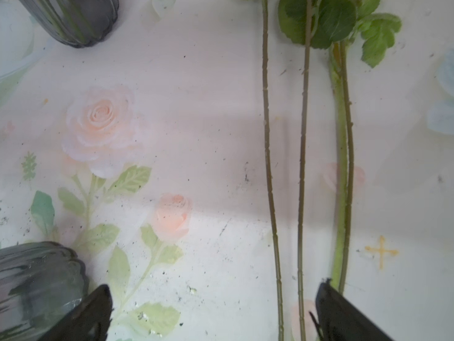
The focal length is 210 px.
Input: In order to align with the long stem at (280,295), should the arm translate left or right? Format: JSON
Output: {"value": "right"}
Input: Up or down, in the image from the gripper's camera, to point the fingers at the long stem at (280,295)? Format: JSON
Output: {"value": "down"}
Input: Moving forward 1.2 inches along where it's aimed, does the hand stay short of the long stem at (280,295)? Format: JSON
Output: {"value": true}
